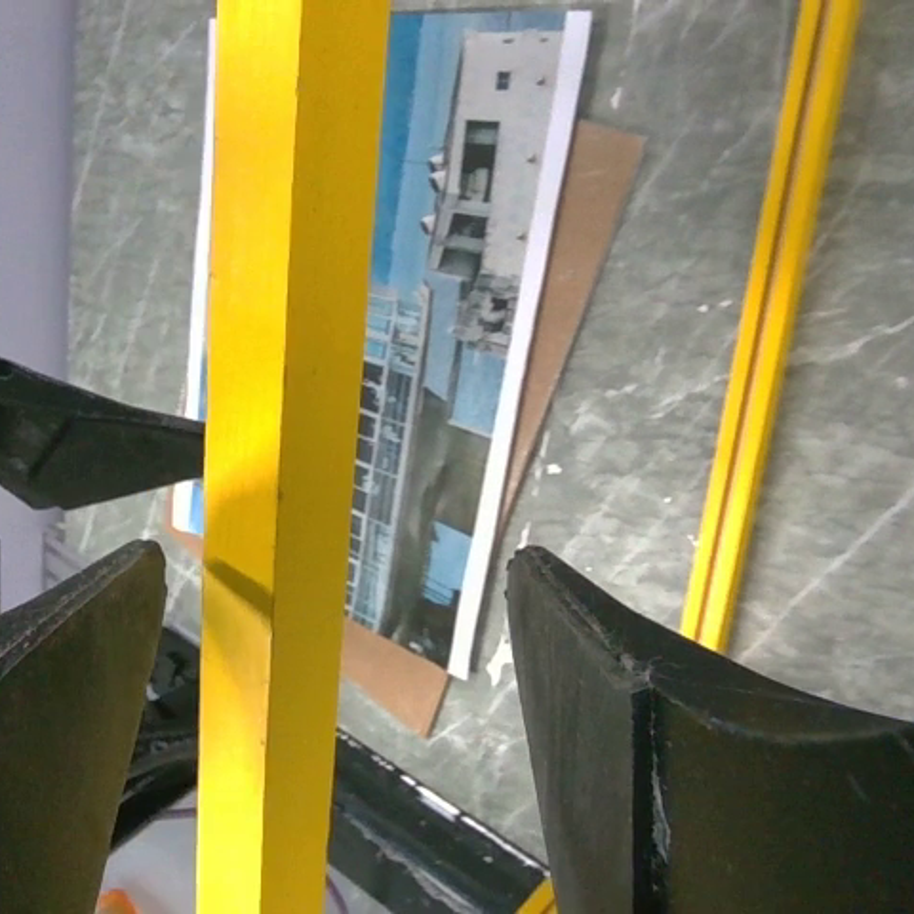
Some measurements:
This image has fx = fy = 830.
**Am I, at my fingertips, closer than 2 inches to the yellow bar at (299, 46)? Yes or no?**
no

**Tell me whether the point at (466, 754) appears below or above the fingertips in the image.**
below

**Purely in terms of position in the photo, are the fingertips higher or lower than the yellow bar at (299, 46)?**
lower

